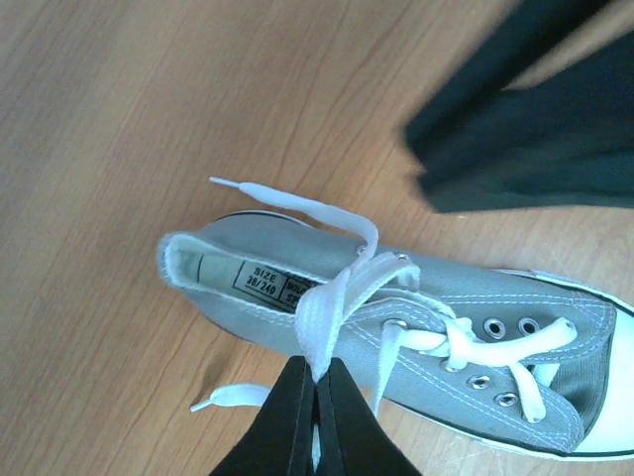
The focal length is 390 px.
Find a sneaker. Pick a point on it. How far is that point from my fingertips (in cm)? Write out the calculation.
Where the fingertips would meet: at (316, 379), depth ≈ 9.5 cm
Sneaker: at (516, 359), depth ≈ 15.4 cm
Ahead = object depth − fingertip depth = 15.4 − 9.5 = 5.9 cm
Right of the fingertips ≈ 8.1 cm
Down from the fingertips ≈ 1.3 cm
Distance = √(ahead² + right² + down²) = √(5.9² + 8.1² + 1.3²) = 10.1 cm
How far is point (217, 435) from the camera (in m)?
0.210
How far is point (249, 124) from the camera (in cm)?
22.1
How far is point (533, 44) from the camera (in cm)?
6.9
